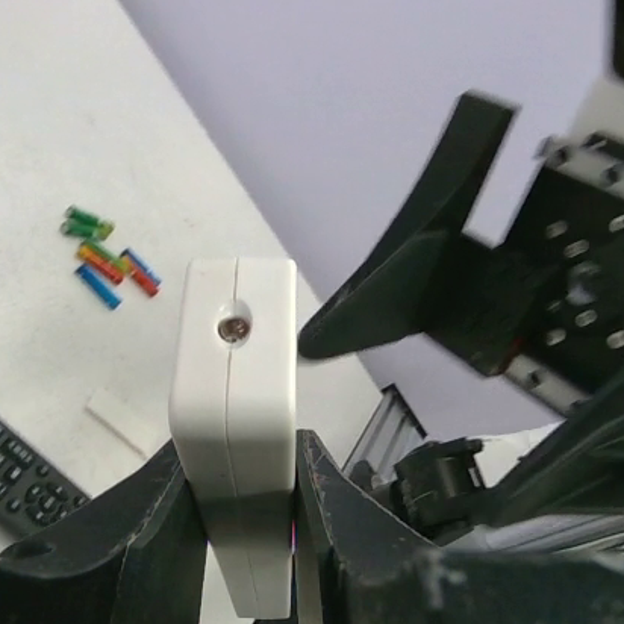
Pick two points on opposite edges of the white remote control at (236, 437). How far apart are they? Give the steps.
Actual size ~ 1.9 cm
Edge pixels: (171, 436), (293, 439)
Size in pixels = sqrt((293 - 171)**2 + (439 - 436)**2) = 122 px
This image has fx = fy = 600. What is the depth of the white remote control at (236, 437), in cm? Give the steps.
Depth = focal length * actual size / size in pixels = 600 * 1.9 / 122 = 9.3 cm
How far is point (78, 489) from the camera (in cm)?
35.7
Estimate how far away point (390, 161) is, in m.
0.758
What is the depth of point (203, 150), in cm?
76.6
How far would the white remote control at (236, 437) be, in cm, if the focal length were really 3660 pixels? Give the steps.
Depth = focal length * actual size / size in pixels = 3660 * 1.9 / 122 = 57.0 cm
